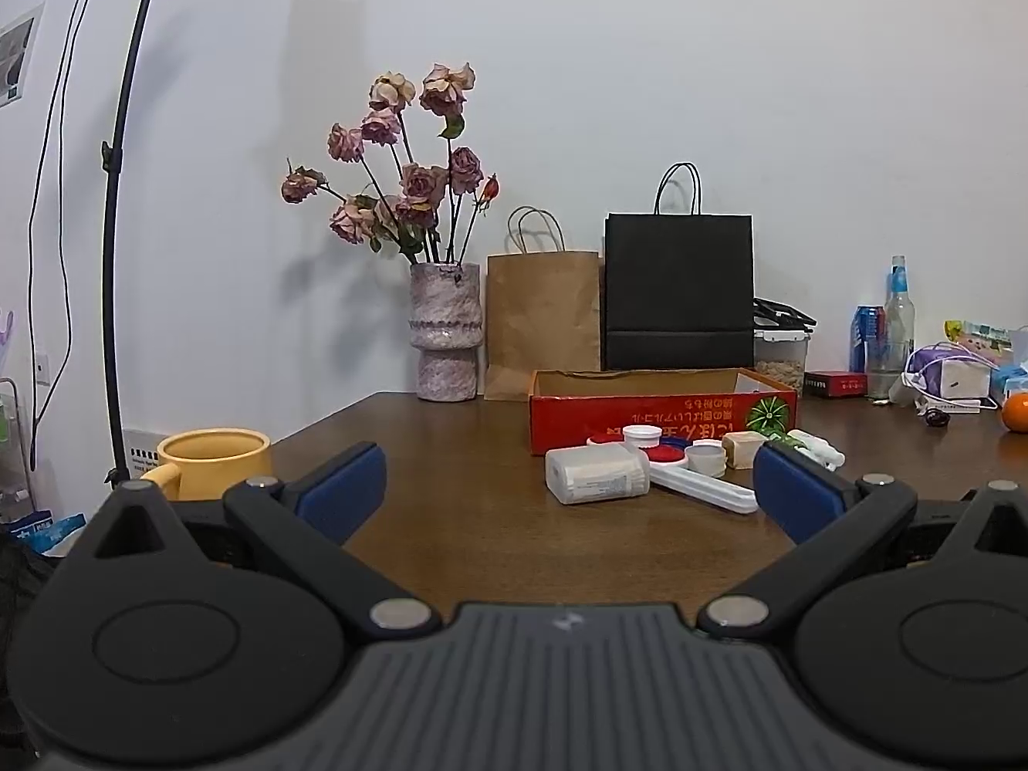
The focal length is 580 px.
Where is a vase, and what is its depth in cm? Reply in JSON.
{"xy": [448, 316], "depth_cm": 95.4}
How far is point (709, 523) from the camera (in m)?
0.439
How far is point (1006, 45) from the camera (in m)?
1.011
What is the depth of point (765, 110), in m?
1.044
